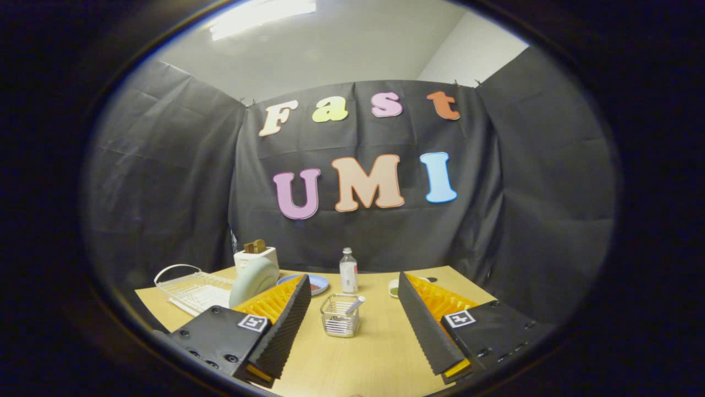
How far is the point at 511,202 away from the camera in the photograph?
0.67m

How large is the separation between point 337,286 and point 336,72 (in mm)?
1843

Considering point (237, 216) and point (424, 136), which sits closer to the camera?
point (424, 136)

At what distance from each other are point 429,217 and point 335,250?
0.54m

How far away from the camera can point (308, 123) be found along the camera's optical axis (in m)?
1.05

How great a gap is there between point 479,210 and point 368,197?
0.60m

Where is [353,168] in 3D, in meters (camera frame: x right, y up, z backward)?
(-0.017, 0.235, -0.970)

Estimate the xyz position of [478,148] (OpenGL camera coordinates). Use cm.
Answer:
(67.0, 36.4, -77.8)

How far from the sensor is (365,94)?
100.9 centimetres

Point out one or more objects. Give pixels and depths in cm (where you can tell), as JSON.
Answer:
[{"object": "small white cup", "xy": [392, 285], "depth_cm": 58.1}, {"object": "light wooden table", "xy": [374, 352]}]

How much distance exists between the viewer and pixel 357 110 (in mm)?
1008

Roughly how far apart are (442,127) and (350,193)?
0.71 m

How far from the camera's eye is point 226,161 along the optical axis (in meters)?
0.98

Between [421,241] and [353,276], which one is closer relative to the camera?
[353,276]

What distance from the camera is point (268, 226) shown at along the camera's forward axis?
1.03 m

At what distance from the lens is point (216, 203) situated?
0.90 m

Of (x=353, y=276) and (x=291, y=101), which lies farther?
(x=291, y=101)

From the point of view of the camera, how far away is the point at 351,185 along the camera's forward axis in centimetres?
96.4
